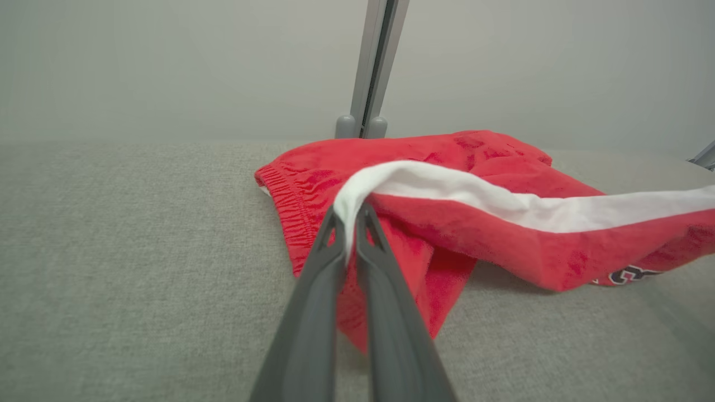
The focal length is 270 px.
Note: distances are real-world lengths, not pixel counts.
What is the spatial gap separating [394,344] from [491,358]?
0.121 metres

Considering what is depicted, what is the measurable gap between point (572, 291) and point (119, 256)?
290mm

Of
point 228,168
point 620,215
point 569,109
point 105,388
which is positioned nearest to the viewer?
point 105,388

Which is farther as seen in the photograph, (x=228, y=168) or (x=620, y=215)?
(x=228, y=168)

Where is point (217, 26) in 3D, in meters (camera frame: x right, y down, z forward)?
(-0.222, -0.264, 0.427)

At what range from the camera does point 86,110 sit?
1.615 ft

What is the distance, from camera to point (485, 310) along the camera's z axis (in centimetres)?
16.2

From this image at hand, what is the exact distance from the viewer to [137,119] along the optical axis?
0.518m

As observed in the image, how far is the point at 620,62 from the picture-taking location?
55.0cm

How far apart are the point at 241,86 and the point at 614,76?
78.5 centimetres

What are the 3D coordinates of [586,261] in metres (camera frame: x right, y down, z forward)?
(0.147, 0.045, 0.170)

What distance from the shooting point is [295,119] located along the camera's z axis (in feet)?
1.842

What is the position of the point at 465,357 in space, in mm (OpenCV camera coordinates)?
(57, 87, 141)

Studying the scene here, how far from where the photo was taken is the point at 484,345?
146mm

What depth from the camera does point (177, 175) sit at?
8.54 inches

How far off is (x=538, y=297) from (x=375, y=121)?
0.476 m

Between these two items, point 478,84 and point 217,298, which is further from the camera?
point 478,84

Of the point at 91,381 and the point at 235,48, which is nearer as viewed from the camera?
the point at 91,381

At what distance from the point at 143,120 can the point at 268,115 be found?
243mm

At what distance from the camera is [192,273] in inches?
6.09

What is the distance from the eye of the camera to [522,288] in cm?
17.6

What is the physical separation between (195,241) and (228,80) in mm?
415

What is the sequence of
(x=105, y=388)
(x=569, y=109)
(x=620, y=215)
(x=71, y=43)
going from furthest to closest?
(x=569, y=109), (x=71, y=43), (x=620, y=215), (x=105, y=388)
